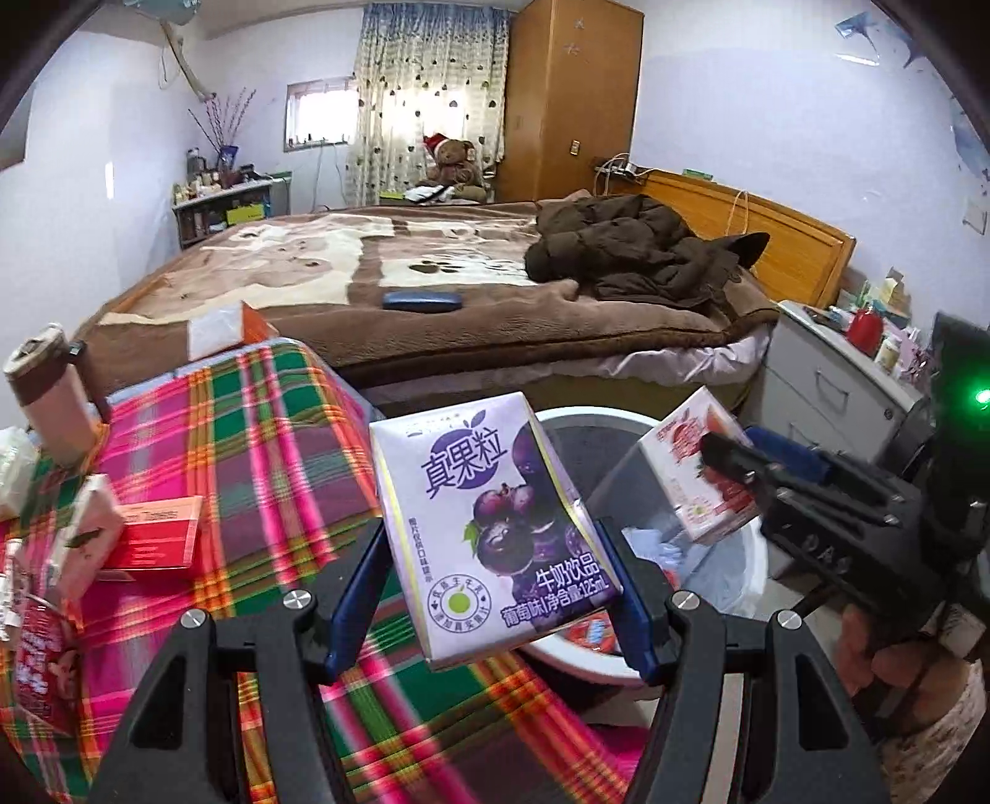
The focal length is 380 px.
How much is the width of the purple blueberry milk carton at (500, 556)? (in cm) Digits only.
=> 5
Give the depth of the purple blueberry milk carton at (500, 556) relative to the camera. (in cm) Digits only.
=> 9
